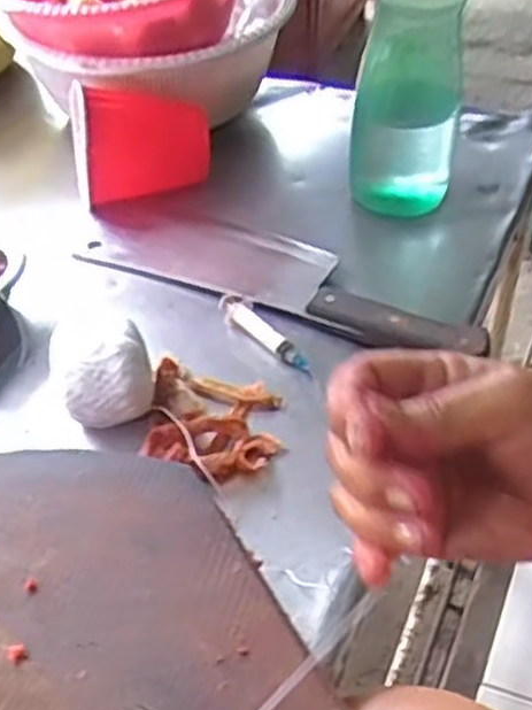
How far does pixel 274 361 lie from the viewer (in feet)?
2.101

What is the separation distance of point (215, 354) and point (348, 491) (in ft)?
1.203

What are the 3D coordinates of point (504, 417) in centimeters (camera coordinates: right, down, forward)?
(8.4, 2.3, 29.7)

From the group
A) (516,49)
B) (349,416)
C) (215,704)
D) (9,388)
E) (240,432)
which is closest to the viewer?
(349,416)

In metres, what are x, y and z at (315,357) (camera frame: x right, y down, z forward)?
(0.036, 0.004, 0.628)

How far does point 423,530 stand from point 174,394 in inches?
13.96

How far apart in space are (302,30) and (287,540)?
2.009 metres

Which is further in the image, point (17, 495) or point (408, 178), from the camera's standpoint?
point (408, 178)

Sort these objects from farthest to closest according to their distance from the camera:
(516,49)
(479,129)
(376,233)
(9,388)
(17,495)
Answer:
(516,49)
(479,129)
(376,233)
(9,388)
(17,495)

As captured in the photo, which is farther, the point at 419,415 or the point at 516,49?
the point at 516,49

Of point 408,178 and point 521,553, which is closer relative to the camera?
point 521,553

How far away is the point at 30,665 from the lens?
14.56 inches

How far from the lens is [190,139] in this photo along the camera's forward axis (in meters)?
0.789

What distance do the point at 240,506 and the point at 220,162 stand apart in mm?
427

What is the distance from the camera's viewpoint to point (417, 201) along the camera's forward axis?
76.6 cm

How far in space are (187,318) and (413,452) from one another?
40.6 cm

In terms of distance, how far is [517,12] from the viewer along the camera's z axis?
257.5 cm

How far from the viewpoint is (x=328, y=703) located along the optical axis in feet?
1.142

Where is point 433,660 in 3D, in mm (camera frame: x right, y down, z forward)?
(243, 440, 1171)

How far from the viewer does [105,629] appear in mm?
383

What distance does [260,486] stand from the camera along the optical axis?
560mm

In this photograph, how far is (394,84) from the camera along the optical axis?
74.0 centimetres

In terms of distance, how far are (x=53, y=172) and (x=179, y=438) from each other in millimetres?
510
